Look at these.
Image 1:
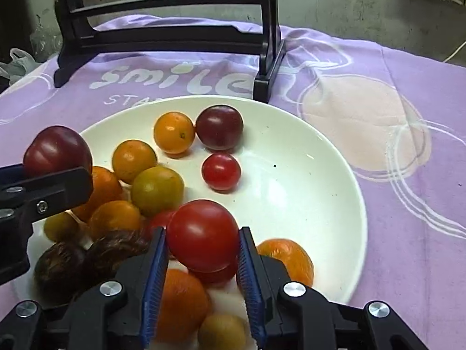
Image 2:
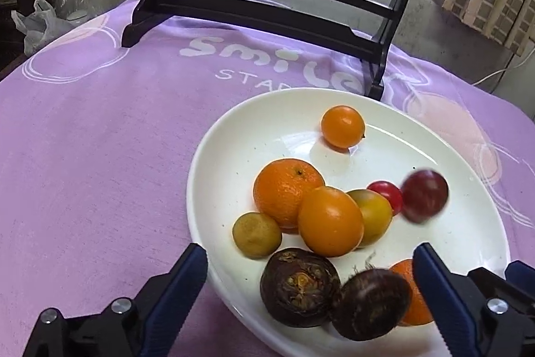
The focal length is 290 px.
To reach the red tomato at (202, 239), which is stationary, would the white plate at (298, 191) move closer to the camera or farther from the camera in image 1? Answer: closer
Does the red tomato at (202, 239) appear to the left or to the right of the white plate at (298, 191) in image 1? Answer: left
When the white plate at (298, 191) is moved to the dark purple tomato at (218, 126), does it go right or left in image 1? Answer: left
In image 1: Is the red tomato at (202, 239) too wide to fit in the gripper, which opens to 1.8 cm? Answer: yes
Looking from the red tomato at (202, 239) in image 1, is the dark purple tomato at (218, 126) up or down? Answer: up
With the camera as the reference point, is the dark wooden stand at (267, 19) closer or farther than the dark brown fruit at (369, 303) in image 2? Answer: farther
